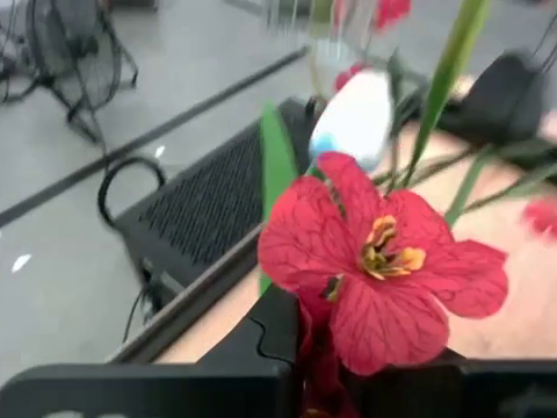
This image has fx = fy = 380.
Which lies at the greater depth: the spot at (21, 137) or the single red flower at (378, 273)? The spot at (21, 137).
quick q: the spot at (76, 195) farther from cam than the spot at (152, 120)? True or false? False.
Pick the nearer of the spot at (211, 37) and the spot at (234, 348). The spot at (234, 348).
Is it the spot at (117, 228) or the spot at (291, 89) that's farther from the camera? The spot at (291, 89).
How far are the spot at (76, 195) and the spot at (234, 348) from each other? 1.63 m.
